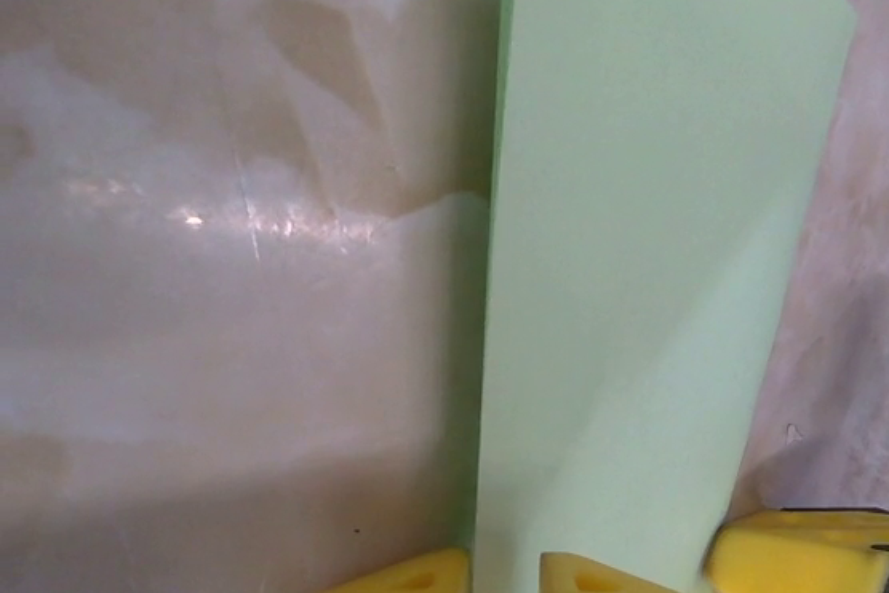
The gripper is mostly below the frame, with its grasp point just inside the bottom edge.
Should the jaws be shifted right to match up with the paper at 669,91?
yes
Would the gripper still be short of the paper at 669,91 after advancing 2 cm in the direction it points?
yes
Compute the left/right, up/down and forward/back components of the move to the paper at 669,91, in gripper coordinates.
right 2.5 cm, then up 6.6 cm, then forward 3.5 cm
